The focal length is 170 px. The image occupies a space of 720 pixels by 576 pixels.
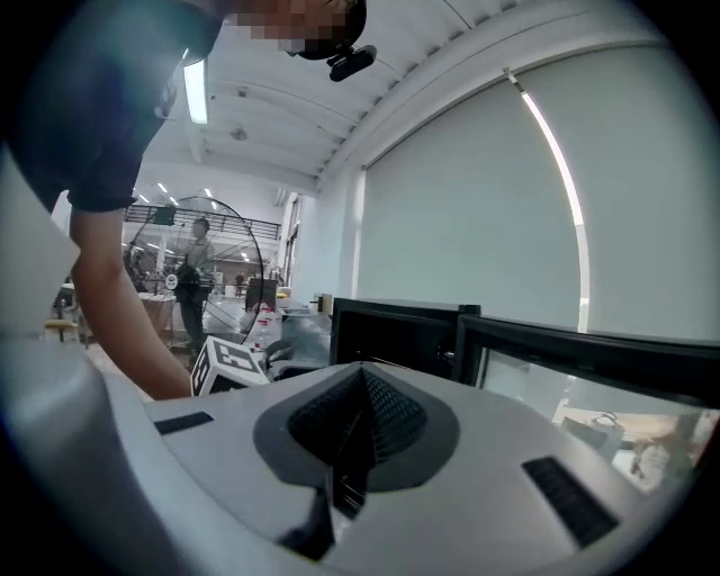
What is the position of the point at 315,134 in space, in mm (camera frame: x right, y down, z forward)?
(-614, -1883, 1703)

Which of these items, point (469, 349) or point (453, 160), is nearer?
point (469, 349)

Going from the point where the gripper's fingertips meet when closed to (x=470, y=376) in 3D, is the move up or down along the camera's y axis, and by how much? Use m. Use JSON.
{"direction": "down", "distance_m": 0.097}

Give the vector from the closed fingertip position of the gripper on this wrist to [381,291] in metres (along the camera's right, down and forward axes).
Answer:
(0.171, 0.032, 1.427)

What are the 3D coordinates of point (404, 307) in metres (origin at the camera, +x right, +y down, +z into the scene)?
(0.090, 0.056, 0.370)

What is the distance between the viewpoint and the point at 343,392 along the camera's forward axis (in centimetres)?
8.6

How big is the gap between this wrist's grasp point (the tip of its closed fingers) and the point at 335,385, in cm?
2.6

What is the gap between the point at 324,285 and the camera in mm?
2112

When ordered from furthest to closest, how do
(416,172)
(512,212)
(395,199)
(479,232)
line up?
(395,199) > (416,172) > (479,232) > (512,212)

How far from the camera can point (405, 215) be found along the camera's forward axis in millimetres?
1340

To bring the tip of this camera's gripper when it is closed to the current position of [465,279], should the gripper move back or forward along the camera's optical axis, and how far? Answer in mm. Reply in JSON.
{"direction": "forward", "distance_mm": 803}

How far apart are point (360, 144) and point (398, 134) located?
531 millimetres

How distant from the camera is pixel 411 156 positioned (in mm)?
1285

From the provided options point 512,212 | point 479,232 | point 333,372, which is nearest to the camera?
point 333,372

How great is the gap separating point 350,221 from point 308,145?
1323 millimetres

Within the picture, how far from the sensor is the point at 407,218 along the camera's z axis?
4.305 feet

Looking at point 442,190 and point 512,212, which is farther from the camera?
point 442,190

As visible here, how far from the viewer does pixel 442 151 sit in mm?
1019

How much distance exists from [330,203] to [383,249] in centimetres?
120.5

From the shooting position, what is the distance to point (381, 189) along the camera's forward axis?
63.97 inches

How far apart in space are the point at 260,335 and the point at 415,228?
2044mm

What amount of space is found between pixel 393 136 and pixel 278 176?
1960 millimetres

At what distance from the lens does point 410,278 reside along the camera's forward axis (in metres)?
1.27

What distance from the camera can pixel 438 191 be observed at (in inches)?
42.17

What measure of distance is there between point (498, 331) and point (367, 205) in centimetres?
189.7

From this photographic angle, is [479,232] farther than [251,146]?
No

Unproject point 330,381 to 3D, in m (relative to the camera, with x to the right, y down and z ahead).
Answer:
(-0.019, 0.055, 0.085)
